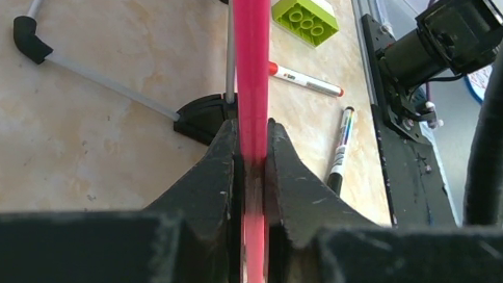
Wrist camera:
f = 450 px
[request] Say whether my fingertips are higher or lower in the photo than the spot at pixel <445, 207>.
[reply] The fingertips are higher in the photo.
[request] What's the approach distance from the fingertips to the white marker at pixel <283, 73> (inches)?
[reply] It's 6.6 in.
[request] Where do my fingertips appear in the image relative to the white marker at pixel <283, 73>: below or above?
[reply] The fingertips appear below the white marker at pixel <283, 73> in the image.
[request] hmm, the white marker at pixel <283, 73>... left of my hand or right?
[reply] Right!
